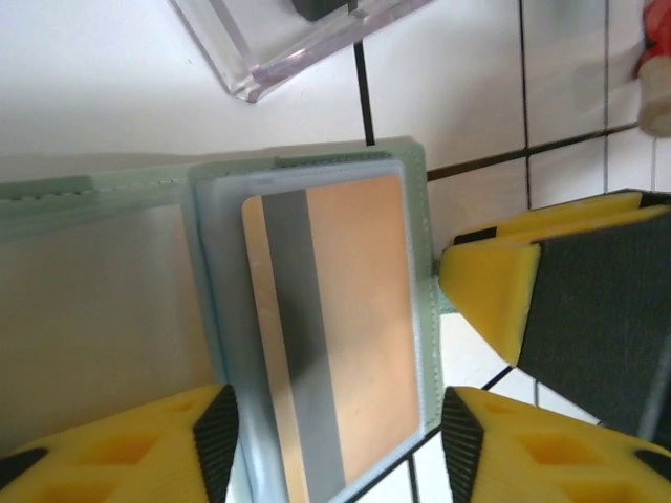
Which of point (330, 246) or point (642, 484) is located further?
point (330, 246)

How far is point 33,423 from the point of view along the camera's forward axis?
3.02 inches

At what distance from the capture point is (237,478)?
0.345ft

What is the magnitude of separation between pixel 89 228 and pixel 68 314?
1.7 centimetres

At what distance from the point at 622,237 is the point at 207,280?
0.097 meters

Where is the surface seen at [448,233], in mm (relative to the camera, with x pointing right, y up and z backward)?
(44, 8, -159)

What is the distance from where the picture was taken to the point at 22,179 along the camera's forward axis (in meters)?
0.075

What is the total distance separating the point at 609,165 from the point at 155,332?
0.284m

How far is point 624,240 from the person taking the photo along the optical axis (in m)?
0.095

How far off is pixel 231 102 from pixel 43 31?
0.123 ft

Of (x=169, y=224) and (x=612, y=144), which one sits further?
(x=612, y=144)

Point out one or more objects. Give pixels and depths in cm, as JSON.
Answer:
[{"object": "yellow-tan credit card", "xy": [356, 335], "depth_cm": 11.8}]

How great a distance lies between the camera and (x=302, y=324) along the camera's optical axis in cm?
10.4

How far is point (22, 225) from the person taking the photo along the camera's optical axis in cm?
7.5

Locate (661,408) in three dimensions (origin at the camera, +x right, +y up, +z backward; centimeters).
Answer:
(7.9, -3.7, -10.0)

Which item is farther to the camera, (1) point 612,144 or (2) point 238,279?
(1) point 612,144

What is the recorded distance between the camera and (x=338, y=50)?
118mm

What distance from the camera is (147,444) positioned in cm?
7.0
